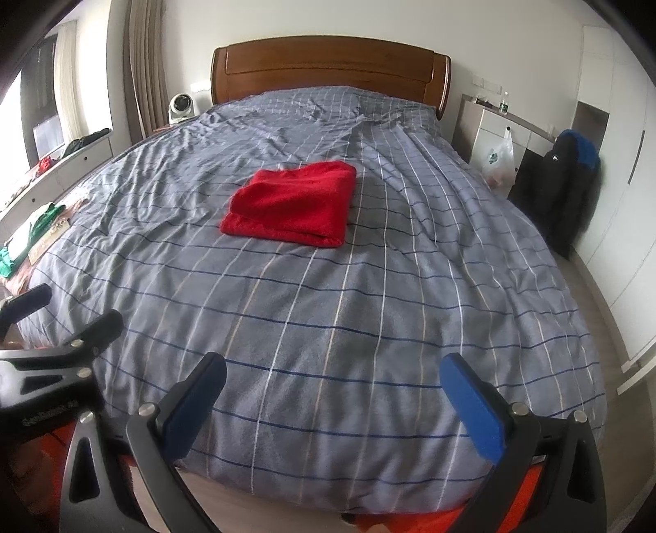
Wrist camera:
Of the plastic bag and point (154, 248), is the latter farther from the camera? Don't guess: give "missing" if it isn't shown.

no

